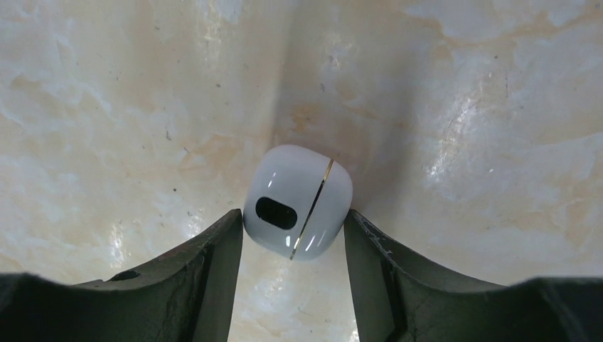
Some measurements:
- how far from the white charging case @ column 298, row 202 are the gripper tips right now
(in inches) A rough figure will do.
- 1 inch
